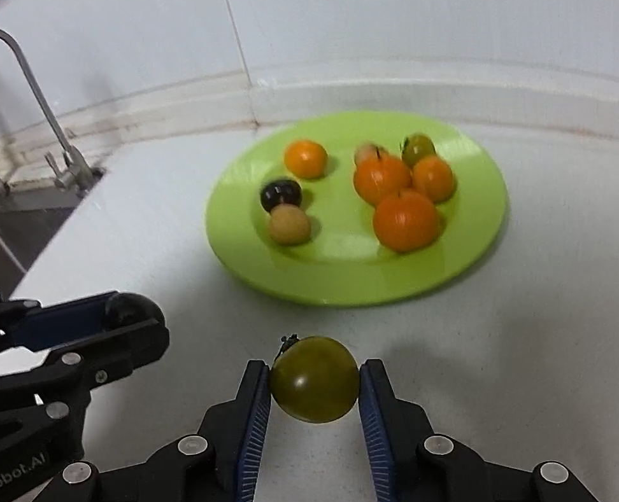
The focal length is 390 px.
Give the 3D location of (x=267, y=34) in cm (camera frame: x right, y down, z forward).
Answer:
(-4.3, -21.7, 34.9)

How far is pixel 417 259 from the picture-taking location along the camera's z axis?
225 millimetres

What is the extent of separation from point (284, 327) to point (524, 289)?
0.146m

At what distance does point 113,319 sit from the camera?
0.146 m

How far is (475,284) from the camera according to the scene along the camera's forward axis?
0.221 metres

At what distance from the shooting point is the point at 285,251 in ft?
0.848

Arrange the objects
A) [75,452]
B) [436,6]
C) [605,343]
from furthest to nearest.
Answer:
[436,6]
[605,343]
[75,452]

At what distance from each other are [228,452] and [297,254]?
0.186 m

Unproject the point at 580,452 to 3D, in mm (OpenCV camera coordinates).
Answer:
(131, 96, 137)

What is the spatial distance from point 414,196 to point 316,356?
145 millimetres

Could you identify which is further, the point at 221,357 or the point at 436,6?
the point at 436,6

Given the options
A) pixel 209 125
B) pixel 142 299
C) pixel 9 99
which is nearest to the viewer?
pixel 142 299

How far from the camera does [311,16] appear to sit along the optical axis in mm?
326

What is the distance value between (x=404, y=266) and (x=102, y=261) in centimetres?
24.7

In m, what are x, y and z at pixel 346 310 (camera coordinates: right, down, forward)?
(0.021, 0.034, 0.226)

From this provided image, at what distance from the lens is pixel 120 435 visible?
190 millimetres

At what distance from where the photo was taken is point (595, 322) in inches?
7.20

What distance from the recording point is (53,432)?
0.257 feet

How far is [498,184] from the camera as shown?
0.249 m

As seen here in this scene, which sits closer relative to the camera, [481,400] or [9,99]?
[481,400]

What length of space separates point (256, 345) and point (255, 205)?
11.8 cm

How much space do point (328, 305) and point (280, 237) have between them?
65mm

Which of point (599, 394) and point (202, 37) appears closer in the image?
point (599, 394)
